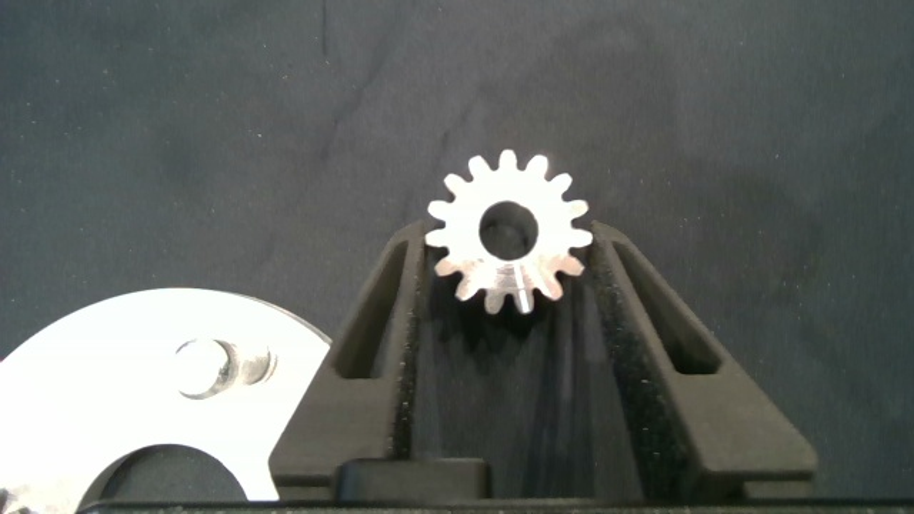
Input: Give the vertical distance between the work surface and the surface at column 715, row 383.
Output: 6.2 centimetres
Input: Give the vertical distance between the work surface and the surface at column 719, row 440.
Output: 7.0 centimetres
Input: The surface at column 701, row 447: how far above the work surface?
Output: 7.1 centimetres
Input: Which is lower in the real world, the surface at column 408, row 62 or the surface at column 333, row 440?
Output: the surface at column 408, row 62
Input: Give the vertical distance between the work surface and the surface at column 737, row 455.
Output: 7.2 centimetres
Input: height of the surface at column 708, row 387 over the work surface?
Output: 6.3 centimetres
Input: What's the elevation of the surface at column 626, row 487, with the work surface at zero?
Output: 0.0 centimetres
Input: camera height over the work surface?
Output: 13.9 centimetres
